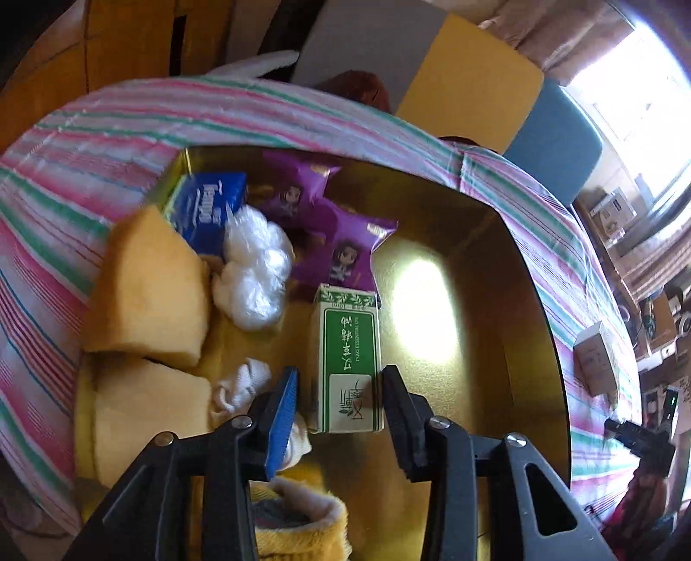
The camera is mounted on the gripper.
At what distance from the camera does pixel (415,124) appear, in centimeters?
69.4

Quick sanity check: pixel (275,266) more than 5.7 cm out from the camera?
yes

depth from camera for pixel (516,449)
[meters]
0.058

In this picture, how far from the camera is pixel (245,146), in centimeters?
15.7

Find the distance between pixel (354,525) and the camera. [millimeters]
111

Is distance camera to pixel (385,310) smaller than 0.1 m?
no

